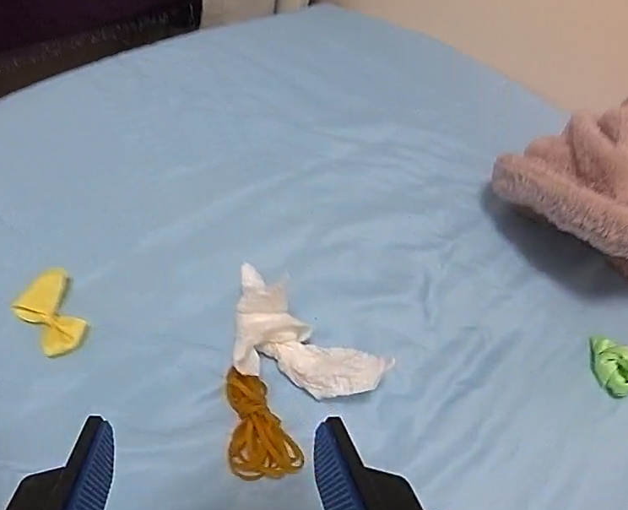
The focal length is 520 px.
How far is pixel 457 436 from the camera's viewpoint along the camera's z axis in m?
0.316

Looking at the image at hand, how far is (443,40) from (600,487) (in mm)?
726

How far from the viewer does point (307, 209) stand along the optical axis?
0.447m

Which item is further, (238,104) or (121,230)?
(238,104)

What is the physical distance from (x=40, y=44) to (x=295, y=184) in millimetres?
538

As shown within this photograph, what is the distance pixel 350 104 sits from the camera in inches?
23.54

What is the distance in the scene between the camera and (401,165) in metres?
0.518

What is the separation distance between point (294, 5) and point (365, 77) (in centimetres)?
35.2

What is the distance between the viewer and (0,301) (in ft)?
1.097

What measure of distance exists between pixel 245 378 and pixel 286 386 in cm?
3.2

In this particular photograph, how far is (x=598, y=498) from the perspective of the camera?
0.960ft

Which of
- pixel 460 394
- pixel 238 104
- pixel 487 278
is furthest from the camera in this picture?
pixel 238 104

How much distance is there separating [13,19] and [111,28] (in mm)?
179

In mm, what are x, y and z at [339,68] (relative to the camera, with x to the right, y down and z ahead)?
(41, -248, 668)

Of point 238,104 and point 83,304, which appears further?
point 238,104

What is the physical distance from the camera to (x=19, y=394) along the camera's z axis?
28.6 centimetres

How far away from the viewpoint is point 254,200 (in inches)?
17.61

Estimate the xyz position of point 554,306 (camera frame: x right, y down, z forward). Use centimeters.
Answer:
(20.8, 3.8, 41.2)

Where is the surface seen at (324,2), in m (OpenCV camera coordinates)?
(0.039, -0.489, 0.933)

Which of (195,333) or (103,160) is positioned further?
(103,160)

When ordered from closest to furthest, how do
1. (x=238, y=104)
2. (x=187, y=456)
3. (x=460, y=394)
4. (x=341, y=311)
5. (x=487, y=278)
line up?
(x=187, y=456) < (x=460, y=394) < (x=341, y=311) < (x=487, y=278) < (x=238, y=104)

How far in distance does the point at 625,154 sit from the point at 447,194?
0.187 metres

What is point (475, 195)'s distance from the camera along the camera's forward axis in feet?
1.650
